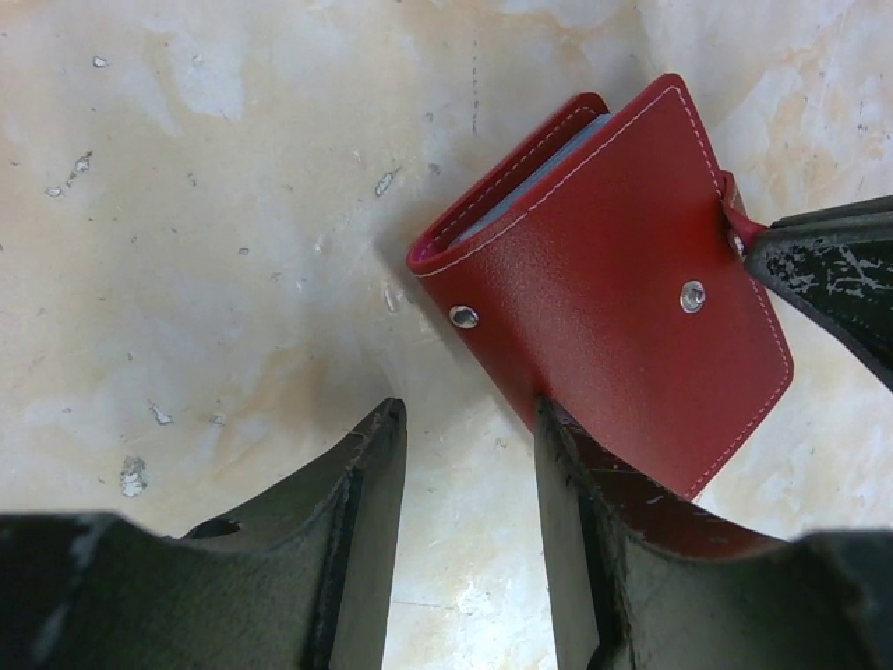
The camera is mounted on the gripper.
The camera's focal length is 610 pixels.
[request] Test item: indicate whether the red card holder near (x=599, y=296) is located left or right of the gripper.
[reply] right
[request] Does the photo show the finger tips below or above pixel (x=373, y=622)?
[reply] above
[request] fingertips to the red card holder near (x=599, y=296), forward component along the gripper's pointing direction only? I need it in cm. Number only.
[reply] 2.0
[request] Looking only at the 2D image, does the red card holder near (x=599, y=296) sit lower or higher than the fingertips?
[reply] higher
